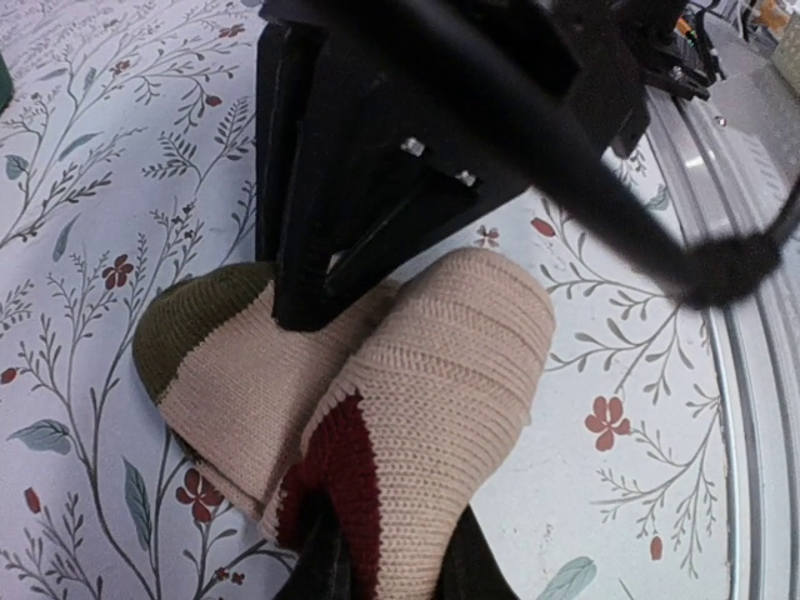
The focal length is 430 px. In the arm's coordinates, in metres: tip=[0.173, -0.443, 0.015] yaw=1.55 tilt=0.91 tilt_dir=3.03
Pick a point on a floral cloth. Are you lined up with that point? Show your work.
Floral cloth: at (129, 186)
Where the gripper would land if lowered vertically: (397, 509)
Error right in the picture ≈ -0.114 m
Error up in the picture ≈ 0.118 m
Picture right, in the arm's axes = (cos(yaw), sin(yaw)) = (cos(1.55), sin(1.55)) = (0.021, 1.000)
Picture up, in the arm's axes = (-sin(yaw), cos(yaw)) = (-1.000, 0.021)
Move = error right · picture right + error up · picture up = -0.114 · (0.021, 1.000) + 0.118 · (-1.000, 0.021) = (-0.120, -0.112) m
Target = tip + move = (0.173, -0.443) + (-0.120, -0.112) = (0.053, -0.555) m
Distance to move = √((-0.120)² + (-0.112)²) = 0.164 m
Lined up (within 0.02 m)? 0.164 ≥ 0.02, so no
